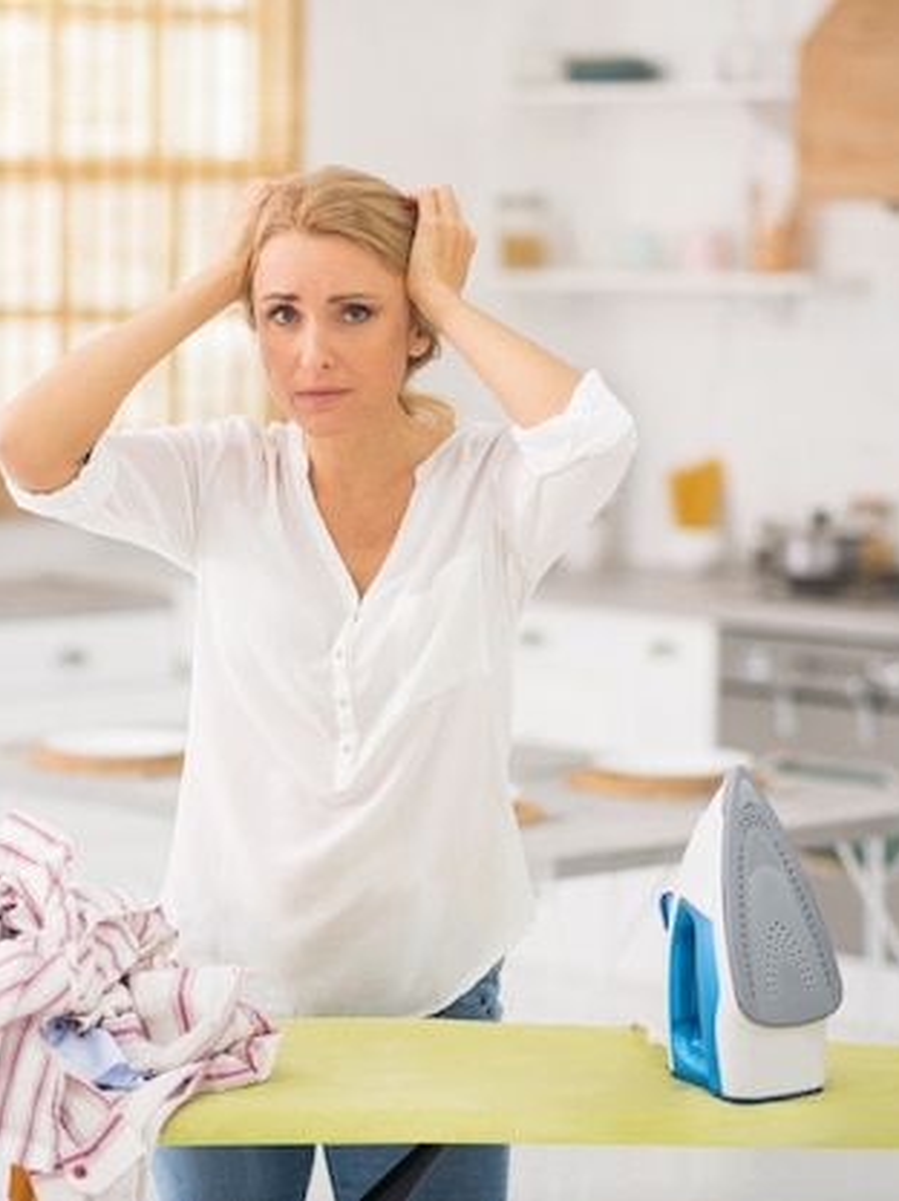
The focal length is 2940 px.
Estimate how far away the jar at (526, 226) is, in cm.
704.7
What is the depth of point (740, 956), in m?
2.562
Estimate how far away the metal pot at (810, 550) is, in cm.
604.7
